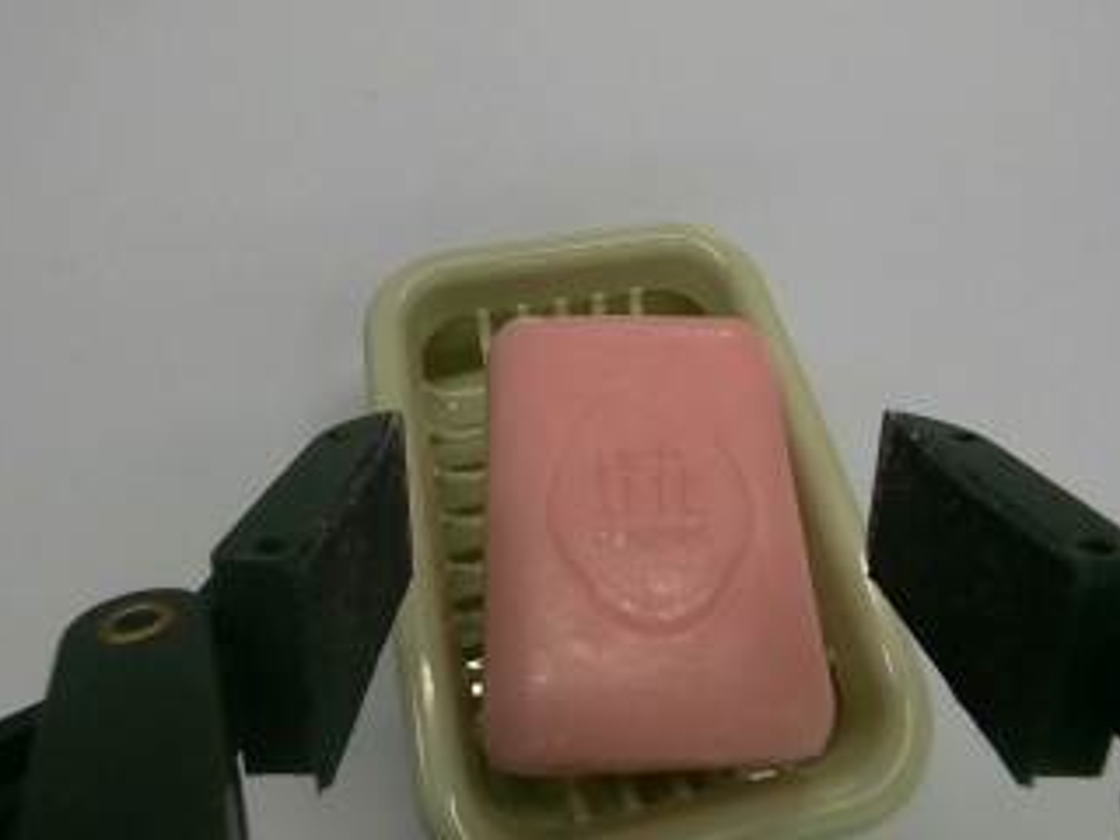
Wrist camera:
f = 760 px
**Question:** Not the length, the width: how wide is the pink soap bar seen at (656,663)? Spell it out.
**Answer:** two inches

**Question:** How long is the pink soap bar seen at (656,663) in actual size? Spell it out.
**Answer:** three inches

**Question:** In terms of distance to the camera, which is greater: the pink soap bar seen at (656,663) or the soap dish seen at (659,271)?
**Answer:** the soap dish

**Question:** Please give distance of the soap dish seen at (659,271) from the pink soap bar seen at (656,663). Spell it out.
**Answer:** four inches

